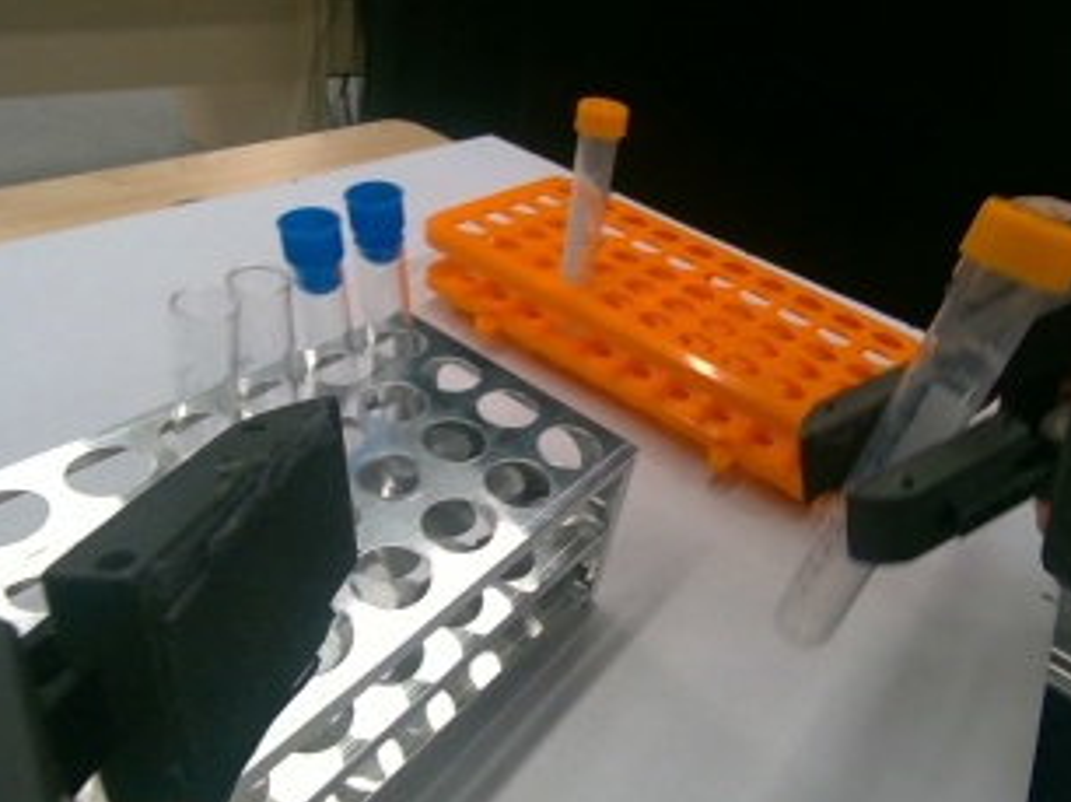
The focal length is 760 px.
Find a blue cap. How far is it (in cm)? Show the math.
Position in the image: (306, 225)
Edges: (309, 208), (309, 292)
Span in pixels = 292 − 208 = 84 px
Physical span ≈ 2.2 cm
Distance from the camera = focal length × physical span / span in pixels = 760 × 2.2 / 84 = 19.9 cm
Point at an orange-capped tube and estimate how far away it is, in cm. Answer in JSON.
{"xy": [600, 120], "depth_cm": 31.4}
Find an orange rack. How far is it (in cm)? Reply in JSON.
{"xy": [694, 330], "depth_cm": 35.1}
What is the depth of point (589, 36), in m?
1.27
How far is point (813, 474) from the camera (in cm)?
17.3
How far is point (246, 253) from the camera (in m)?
0.41
